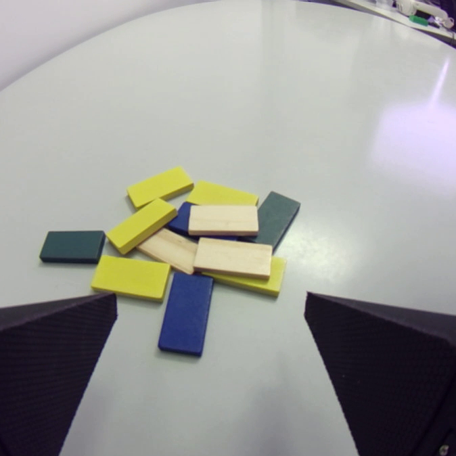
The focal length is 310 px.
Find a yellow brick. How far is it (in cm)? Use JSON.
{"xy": [157, 214], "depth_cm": 18.2}
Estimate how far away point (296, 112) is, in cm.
26.7
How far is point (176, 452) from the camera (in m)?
0.107
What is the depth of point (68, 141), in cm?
26.1
